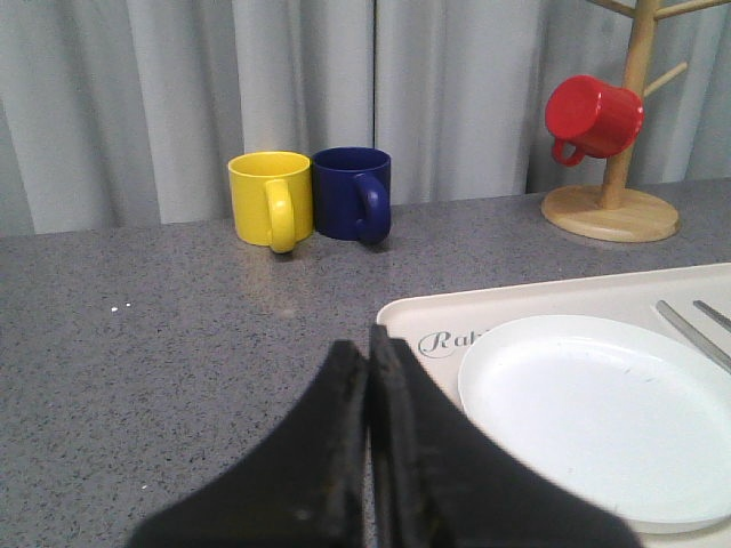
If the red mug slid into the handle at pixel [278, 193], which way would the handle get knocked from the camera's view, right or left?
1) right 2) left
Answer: 2
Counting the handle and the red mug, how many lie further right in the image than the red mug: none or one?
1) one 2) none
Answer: 2
